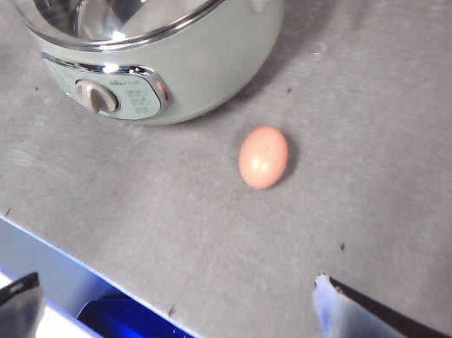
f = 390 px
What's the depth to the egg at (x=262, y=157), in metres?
0.347 metres
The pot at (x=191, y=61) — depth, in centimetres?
31.7 centimetres
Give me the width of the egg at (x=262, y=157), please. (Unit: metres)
0.043 metres
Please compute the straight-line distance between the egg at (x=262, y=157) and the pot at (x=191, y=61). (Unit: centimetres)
10.2 centimetres
